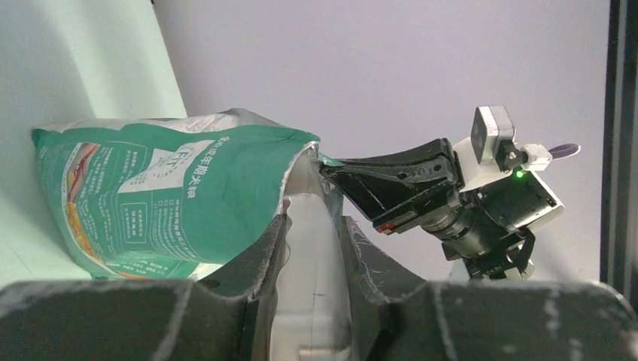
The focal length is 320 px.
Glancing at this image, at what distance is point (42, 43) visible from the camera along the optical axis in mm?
415

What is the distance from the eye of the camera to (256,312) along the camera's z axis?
6.3 cm

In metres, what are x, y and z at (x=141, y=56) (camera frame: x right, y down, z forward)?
(-0.345, -0.240, 0.614)

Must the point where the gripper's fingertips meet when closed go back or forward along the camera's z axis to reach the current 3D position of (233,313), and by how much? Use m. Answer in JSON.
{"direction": "back", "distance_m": 0.101}

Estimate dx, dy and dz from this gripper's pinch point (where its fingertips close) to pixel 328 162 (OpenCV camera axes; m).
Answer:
(0.010, -0.037, 0.171)

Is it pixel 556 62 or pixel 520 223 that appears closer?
pixel 520 223

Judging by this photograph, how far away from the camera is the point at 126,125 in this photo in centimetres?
31.8

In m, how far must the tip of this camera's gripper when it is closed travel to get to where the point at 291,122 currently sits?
0.67

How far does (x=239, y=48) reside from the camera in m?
0.76

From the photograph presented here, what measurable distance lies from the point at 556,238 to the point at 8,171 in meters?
1.07

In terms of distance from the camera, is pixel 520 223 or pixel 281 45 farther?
pixel 281 45

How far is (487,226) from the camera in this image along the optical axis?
0.36 meters

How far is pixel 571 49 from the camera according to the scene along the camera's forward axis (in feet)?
2.29

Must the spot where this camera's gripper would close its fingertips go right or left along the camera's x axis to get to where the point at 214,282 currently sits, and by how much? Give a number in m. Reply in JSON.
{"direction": "left", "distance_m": 0.022}

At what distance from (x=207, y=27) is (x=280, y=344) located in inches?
31.87

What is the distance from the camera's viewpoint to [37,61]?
402 millimetres

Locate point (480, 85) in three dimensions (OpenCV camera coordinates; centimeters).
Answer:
(36.4, -22.0, 73.6)

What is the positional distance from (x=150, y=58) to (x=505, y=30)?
2.469 feet

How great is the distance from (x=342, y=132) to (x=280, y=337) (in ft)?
2.38

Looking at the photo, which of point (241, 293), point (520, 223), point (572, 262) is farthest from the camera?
point (572, 262)

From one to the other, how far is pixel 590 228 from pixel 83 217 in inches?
41.29

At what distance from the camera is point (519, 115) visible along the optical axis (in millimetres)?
747

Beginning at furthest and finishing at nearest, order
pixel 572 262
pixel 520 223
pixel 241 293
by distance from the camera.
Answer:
1. pixel 572 262
2. pixel 520 223
3. pixel 241 293

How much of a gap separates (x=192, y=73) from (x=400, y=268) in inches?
32.34

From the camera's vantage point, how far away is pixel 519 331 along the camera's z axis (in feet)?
0.10

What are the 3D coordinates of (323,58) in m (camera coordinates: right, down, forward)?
(0.004, -0.285, 0.747)
